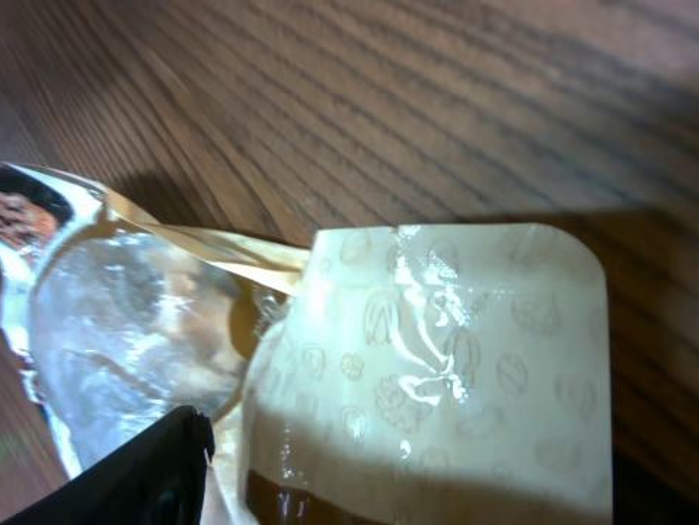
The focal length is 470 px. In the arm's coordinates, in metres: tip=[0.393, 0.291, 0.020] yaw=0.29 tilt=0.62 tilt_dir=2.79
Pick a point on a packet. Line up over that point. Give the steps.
Packet: pixel (409, 409)
Spot straight below the gripper: (383, 434)
Gap right in the picture ≈ 0.009 m
Gap up in the picture ≈ 0.009 m
Picture right, in the arm's axes = (cos(yaw), sin(yaw)) = (cos(0.29), sin(0.29)) = (0.958, 0.286)
Picture up, in the arm's axes = (-sin(yaw), cos(yaw)) = (-0.286, 0.958)
Move = gap right × picture right + gap up × picture up = 0.009 × (0.958, 0.286) + 0.009 × (-0.286, 0.958) = (0.006, 0.011) m
Target = tip + move = (0.393, 0.291) + (0.006, 0.011) = (0.399, 0.302) m
Length of the move = √(0.006² + 0.011²) = 0.013 m
Lined up before moving (within 0.02 m)? 0.013 < 0.02, so yes
